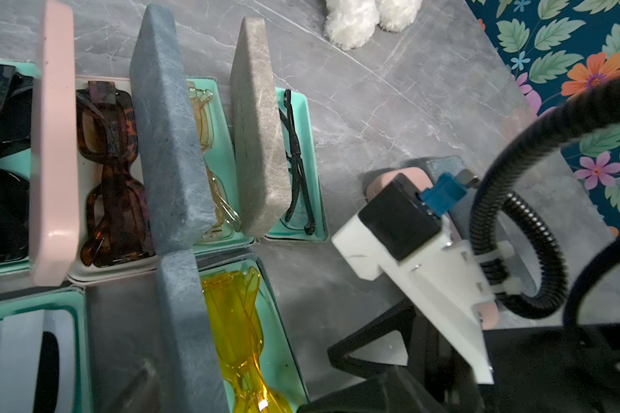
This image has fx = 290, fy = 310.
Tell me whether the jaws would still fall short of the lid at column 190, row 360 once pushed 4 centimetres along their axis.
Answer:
No
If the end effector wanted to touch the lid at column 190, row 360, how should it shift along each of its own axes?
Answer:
4.1 centimetres to the left / 2.8 centimetres down / 3.0 centimetres forward
